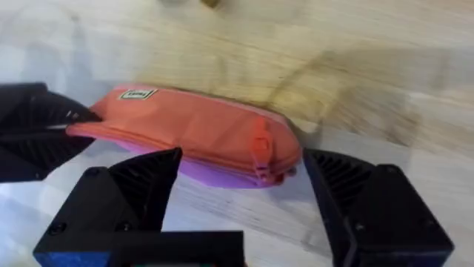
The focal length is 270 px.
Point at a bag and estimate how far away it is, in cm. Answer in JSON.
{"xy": [235, 139], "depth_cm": 22.9}
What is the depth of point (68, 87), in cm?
35.9
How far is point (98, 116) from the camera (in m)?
0.267
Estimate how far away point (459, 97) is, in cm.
24.2
